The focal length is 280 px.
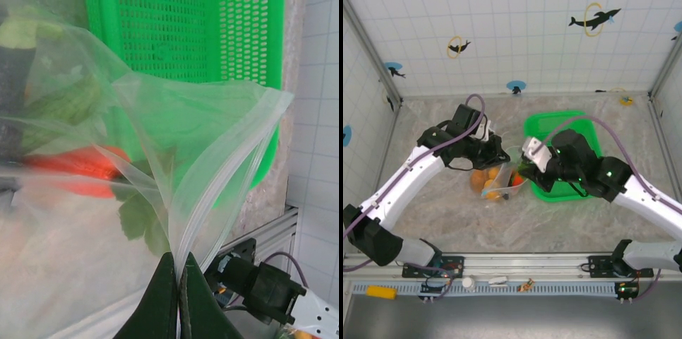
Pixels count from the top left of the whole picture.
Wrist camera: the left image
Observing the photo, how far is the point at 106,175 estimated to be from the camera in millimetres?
325

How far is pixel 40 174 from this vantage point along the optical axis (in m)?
0.290

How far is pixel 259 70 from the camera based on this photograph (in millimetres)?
386

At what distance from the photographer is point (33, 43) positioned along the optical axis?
267 mm

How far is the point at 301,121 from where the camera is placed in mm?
700

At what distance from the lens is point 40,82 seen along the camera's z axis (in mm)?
277

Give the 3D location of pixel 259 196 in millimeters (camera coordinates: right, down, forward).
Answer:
(195, 59, 595)

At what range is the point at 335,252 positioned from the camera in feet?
2.242

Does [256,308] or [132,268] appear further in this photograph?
[256,308]

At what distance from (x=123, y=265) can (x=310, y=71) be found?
2.031 feet

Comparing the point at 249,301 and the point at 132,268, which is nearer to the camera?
the point at 132,268

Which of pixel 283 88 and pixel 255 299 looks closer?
pixel 255 299

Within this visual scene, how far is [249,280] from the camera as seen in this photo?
47.7cm

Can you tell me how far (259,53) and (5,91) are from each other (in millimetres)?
316

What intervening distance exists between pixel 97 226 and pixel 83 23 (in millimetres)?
233

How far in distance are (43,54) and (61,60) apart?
0.67 inches

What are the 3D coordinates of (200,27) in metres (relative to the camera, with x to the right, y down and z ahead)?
(0.045, -0.204, 0.395)

